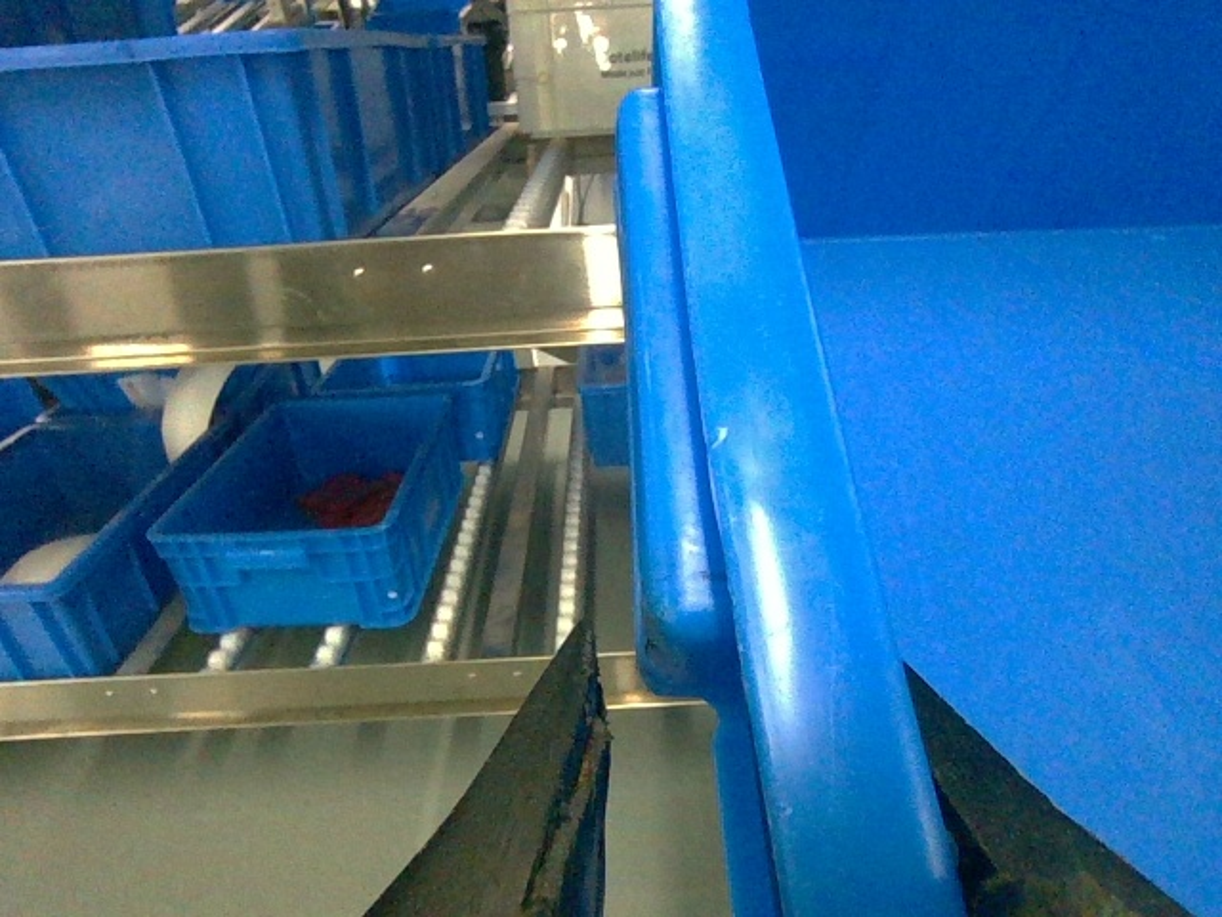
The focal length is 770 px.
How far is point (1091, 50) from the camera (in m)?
0.242
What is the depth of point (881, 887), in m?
0.064
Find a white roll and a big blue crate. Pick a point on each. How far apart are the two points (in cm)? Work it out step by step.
White roll: at (197, 386), depth ≈ 125.3 cm
Big blue crate: at (252, 564), depth ≈ 98.9 cm
Gap in the image plane ≈ 34.0 cm
Depth gap = 125.3 - 98.9 = 26.4 cm
Total distance = sqrt(gap in the image plane^2 + depth gap^2) = sqrt(34.0^2 + 26.4^2) = 43.0 cm
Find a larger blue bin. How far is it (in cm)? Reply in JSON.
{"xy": [188, 142], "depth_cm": 60.0}
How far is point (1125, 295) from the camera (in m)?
0.302
